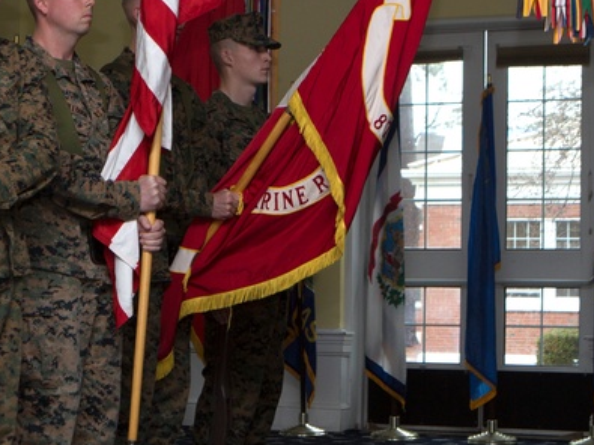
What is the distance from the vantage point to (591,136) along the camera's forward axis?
28.8ft

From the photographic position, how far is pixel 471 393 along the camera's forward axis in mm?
8500

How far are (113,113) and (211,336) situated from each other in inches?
29.7

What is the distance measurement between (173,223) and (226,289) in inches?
10.6

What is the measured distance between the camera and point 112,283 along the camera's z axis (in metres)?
3.96

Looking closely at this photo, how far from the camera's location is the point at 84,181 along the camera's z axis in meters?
3.80

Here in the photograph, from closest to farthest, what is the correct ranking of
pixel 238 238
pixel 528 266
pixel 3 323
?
pixel 3 323 → pixel 238 238 → pixel 528 266

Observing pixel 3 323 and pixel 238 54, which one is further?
pixel 238 54

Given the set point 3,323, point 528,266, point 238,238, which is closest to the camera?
point 3,323

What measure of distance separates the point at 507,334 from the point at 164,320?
16.3ft

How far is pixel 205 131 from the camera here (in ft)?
15.4

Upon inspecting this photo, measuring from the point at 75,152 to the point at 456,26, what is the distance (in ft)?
17.4

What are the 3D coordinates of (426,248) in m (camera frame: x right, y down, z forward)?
(0.72, 0.15, 9.17)

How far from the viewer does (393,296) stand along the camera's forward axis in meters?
8.61

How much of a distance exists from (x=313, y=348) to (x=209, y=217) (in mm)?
4380

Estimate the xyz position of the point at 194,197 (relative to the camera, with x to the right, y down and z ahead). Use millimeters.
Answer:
(-274, -66, 4333)

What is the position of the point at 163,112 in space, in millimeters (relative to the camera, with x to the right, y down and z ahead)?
(-330, -273, 3986)

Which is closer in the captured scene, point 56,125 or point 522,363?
point 56,125

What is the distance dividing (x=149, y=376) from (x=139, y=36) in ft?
2.95

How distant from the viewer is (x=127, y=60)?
450 centimetres

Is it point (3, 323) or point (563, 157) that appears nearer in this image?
point (3, 323)

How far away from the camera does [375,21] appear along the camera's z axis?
4430mm

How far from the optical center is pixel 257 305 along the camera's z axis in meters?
4.70
